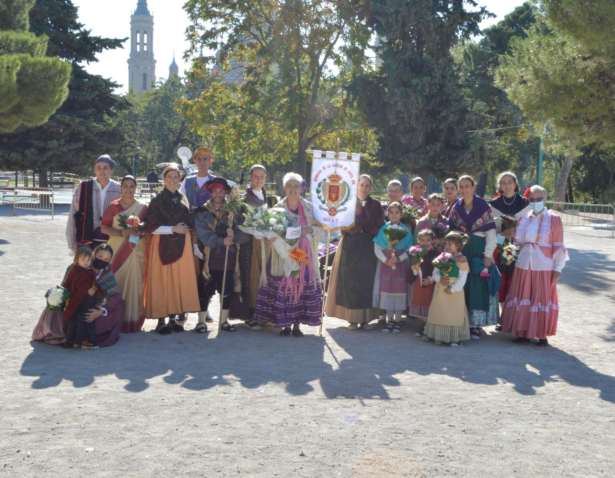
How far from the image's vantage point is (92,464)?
3.74 m

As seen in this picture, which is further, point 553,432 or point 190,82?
point 190,82

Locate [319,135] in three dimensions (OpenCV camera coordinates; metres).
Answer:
(0.53, -4.41, 25.80)

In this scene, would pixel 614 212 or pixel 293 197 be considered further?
pixel 614 212

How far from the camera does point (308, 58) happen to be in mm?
25953

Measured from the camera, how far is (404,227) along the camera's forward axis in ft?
24.6

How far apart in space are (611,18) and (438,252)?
5908mm

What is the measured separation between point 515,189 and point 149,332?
15.8 feet

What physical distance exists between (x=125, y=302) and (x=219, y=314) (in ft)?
3.90

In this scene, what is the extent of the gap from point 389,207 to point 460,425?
136 inches

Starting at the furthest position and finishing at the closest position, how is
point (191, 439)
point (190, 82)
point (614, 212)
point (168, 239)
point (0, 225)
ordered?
point (190, 82), point (614, 212), point (0, 225), point (168, 239), point (191, 439)

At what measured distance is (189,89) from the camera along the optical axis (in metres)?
42.3

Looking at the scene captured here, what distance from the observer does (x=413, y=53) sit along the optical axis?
84.1ft

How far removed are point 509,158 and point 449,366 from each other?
38675mm

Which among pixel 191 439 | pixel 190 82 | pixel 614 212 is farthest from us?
pixel 190 82

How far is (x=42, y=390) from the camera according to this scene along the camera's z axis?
4.97 metres

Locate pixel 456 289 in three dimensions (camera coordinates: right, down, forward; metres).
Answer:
(1.66, 0.56, 6.78)

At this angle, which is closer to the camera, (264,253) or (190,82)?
(264,253)

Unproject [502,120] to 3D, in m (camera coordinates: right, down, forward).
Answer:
(12.43, -7.58, 38.69)

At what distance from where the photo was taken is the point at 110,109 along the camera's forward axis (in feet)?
103

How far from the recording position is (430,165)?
26.0 metres

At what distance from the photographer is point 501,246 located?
7.33 m

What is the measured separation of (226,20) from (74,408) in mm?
22928
